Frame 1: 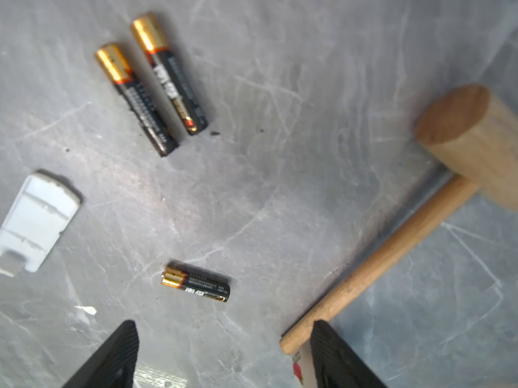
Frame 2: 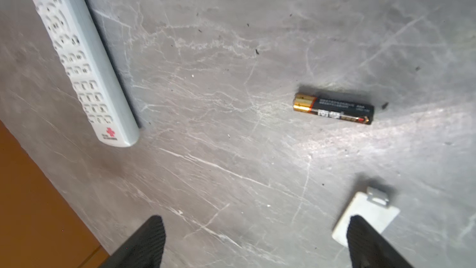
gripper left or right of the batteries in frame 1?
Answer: Right.
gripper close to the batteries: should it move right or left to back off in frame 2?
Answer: Left.
